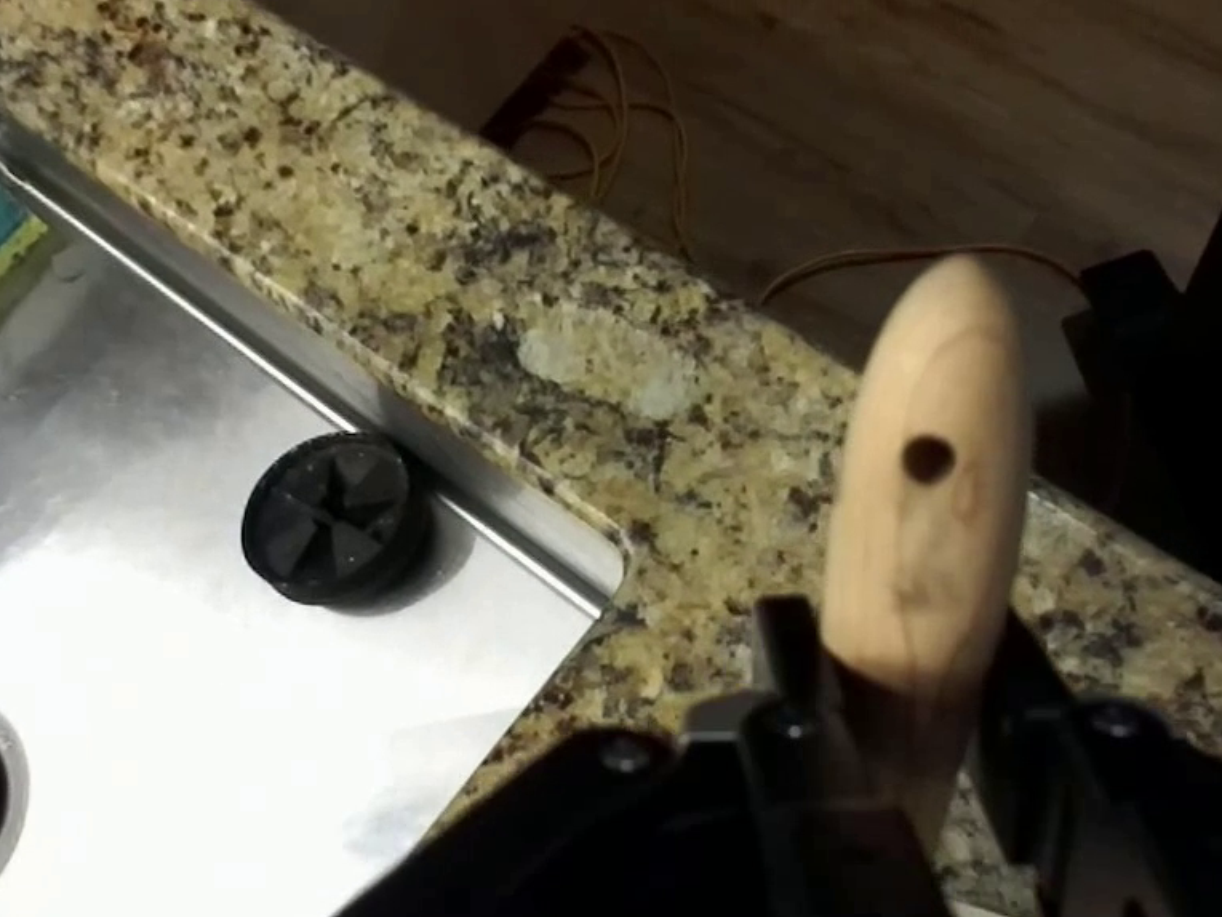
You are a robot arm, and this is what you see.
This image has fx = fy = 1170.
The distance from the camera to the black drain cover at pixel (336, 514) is 0.532 meters.
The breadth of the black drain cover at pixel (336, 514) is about 0.082 meters.
